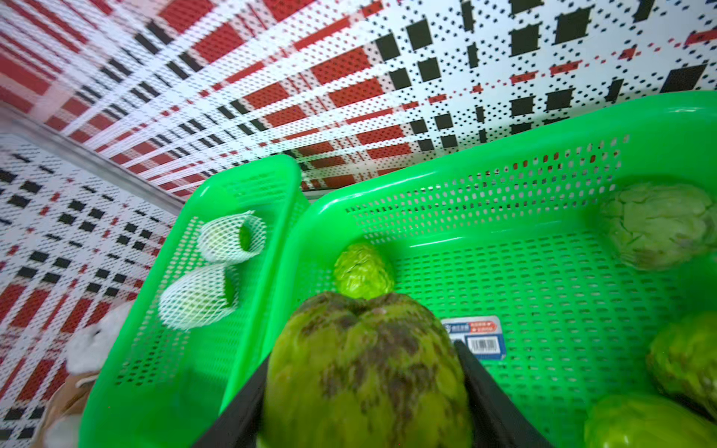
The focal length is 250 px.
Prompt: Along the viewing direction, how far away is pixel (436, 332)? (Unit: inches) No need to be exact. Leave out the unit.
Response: 3

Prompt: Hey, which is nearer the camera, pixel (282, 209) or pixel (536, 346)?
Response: pixel (536, 346)

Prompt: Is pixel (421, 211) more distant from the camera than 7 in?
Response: Yep.

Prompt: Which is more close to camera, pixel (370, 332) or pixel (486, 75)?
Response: pixel (370, 332)

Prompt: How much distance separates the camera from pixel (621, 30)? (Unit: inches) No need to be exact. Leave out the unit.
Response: 7

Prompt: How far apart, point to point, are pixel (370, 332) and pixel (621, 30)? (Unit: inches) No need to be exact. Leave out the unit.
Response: 11

